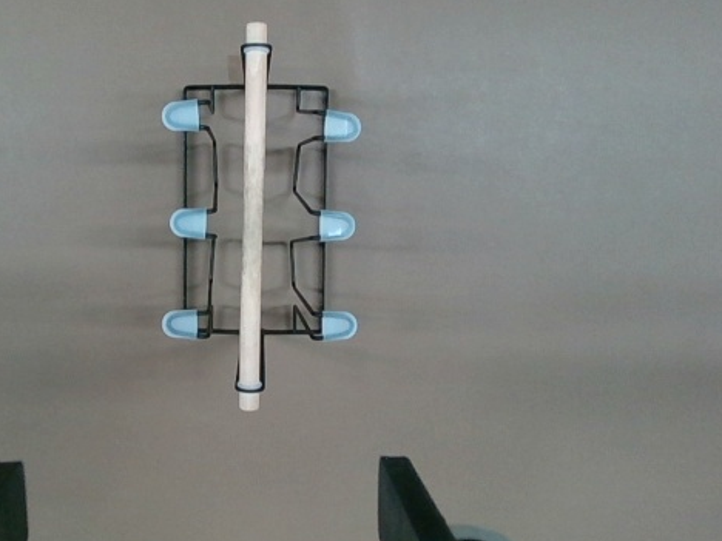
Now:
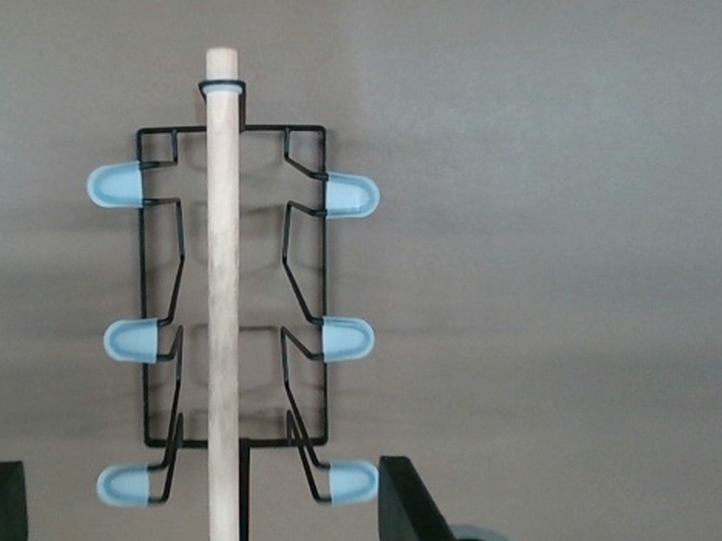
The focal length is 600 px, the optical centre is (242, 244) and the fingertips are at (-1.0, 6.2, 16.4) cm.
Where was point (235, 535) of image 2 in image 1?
[257, 352]
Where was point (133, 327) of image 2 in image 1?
[189, 214]
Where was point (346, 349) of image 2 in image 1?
[336, 233]
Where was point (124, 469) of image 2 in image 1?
[180, 313]
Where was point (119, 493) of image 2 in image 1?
[177, 330]
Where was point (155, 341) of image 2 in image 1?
[205, 223]
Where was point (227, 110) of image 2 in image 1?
[259, 65]
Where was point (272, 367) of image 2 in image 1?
[283, 273]
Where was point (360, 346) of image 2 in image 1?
[346, 231]
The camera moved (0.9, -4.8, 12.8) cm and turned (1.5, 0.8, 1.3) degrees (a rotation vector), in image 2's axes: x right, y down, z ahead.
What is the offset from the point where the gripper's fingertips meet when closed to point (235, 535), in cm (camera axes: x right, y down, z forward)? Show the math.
Same point in image 1: (257, 352)
Lens distortion: small
Without the rotation = (257, 352) rotated by (-1.5, -0.8, -1.3) degrees = (251, 368)
Parallax in y = 368 - 535 = -167 px
Pixels from centre = 368 - 244 = 124 px
Depth = (focal length * move down - pixels from centre * move ahead) / parallax = (600 * (-4.8) - 124 * 12.8) / (-167) = (-2880 - 1587.2) / (-167) = -4467.2 / (-167) = 26.7 cm
Right of the camera = (x - centre x) * depth / focal length = (235 - 242) * 26.7 / 600 = -0.3 cm
Down from the camera = (y - centre y) * depth / focal length = (535 - 244) * 26.7 / 600 = 12.9 cm
From the fingertips = (right, down, depth) - fingertips = (-0.3, 12.9, 26.7) - (-1.0, 6.2, 16.4) = (0.7, 6.7, 10.3) cm
Between the fingers? no
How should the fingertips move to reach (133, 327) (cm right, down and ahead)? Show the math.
Same point in image 1: (189, 214)
Lens distortion: small
Without the rotation = (189, 214) rotated by (-1.5, -0.8, -1.3) degrees = (180, 231)
Parallax in y = 231 - 327 = -96 px
Pixels from centre = 231 - 244 = -13 px
Depth = (focal length * move down - pixels from centre * move ahead) / parallax = (600 * (-4.8) - (-13) * 12.8) / (-96) = (-2880 - (-166.4)) / (-96) = -2713.6 / (-96) = 28.3 cm
Right of the camera = (x - centre x) * depth / focal length = (133 - 242) * 28.3 / 600 = -5.1 cm
Down from the camera = (y - centre y) * depth / focal length = (327 - 244) * 28.3 / 600 = 3.9 cm
From the fingertips = (right, down, depth) - fingertips = (-5.1, 3.9, 28.3) - (-1.0, 6.2, 16.4) = (-4.1, -2.3, 11.9) cm
Between the fingers? no
